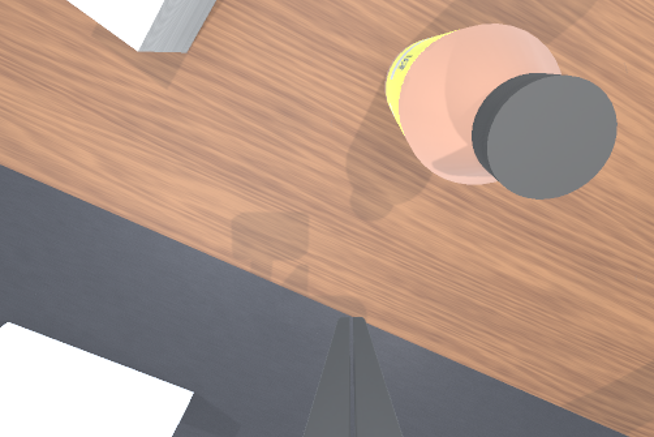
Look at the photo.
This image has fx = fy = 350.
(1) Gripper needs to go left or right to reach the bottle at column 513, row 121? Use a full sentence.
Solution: To reach the bottle at column 513, row 121, the hand has to go right.
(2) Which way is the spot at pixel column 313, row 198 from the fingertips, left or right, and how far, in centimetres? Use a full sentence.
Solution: To be in line with the spot at pixel column 313, row 198, the fingertips should slide 2.8 cm left.
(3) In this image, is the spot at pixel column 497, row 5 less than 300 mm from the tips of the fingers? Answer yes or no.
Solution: yes
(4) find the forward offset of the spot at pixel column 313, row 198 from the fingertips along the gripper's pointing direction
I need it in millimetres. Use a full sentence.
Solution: The along-axis distance from the fingertips to the spot at pixel column 313, row 198 works out to 178 mm.
